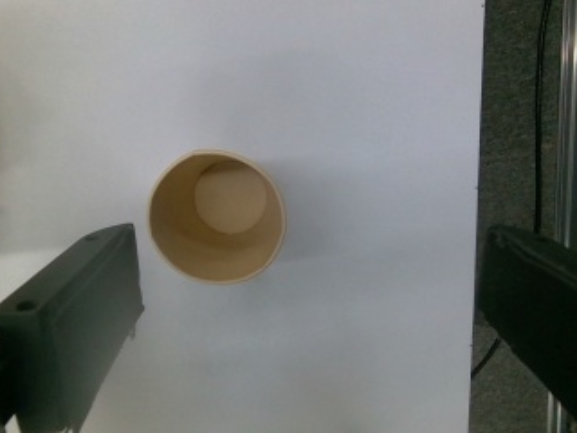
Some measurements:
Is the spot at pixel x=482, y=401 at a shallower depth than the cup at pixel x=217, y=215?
no
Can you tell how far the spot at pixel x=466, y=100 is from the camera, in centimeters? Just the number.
28.0
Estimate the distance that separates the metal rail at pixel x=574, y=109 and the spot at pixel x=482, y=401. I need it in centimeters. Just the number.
79.7
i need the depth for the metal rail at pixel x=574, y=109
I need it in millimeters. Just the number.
977
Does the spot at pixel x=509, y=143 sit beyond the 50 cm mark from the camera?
yes
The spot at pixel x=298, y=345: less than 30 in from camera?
yes
